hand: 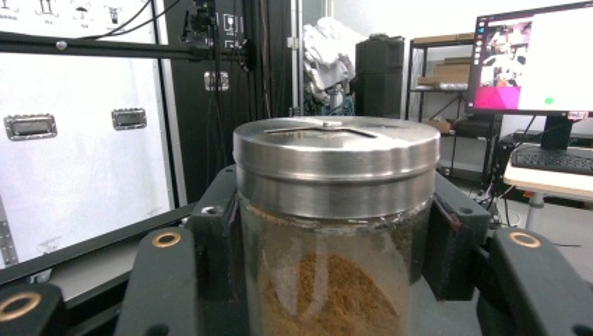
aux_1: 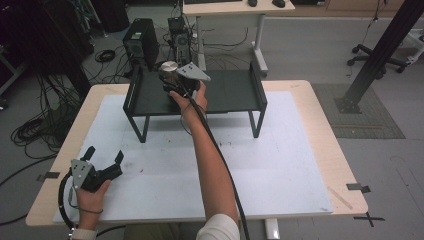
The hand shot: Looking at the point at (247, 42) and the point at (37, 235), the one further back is the point at (37, 235).
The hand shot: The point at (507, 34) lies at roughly 109.2 cm from the camera.
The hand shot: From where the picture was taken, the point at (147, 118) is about 162.1 cm away.
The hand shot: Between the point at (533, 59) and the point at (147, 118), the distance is 172.4 cm.
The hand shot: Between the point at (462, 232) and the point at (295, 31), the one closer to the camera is the point at (462, 232).
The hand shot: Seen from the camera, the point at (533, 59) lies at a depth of 105.2 cm.
